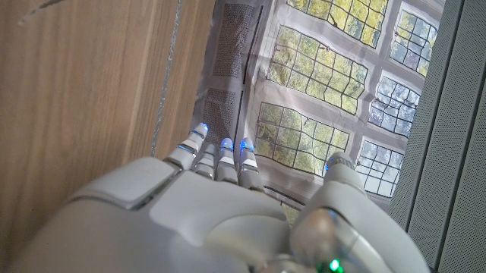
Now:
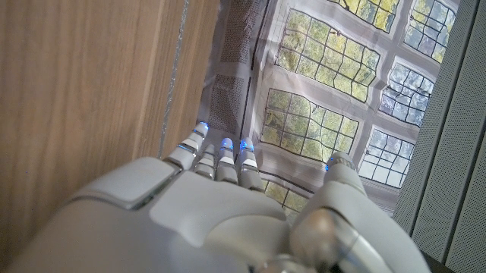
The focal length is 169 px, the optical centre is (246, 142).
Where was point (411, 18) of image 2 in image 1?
[396, 34]
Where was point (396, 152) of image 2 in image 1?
[386, 162]
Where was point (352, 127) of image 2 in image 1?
[343, 138]
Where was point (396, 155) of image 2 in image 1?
[386, 165]
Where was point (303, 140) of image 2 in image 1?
[295, 153]
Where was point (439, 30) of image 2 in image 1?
[422, 46]
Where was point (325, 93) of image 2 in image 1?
[315, 106]
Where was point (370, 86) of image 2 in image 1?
[360, 98]
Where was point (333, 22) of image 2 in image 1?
[322, 38]
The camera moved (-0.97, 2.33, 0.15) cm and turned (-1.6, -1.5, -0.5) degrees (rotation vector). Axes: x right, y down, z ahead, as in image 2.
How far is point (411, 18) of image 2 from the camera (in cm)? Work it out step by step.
In image 1: (396, 34)
Lens distortion: small, but non-square pixels can throw off triangulation
Depth ≈ 57.4 cm
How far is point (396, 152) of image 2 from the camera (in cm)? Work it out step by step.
In image 1: (386, 162)
Lens distortion: small
Without the rotation = (386, 162) rotated by (1.6, 1.5, 0.5) degrees = (393, 159)
Shift in y = 159 - 152 = 7 px, too small to triangulate
Depth ≈ 62.3 cm
